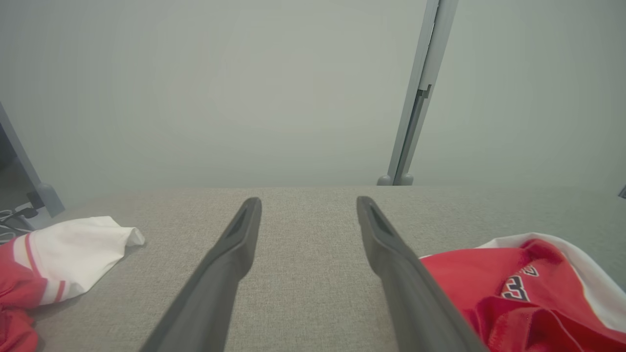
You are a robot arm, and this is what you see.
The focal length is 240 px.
(1) Is it the point at (291, 145) or the point at (481, 318) that's farther from the camera?
Solution: the point at (291, 145)
(2) Now find how far the point at (518, 293) is from the point at (481, 318).
Solution: ~3.7 centimetres
(3) From the camera's point of view, how much farther is the point at (112, 156) than the point at (398, 245)?
Solution: ~51.1 centimetres
(4) From where the camera sits, does the point at (518, 293) lie nearer than the point at (565, 338)?
Solution: no
(5) The point at (128, 119) — depth?
Solution: ~55.4 centimetres
(6) Let me check the distance from the point at (112, 156) to the point at (398, 245).
Solution: ~74.8 centimetres
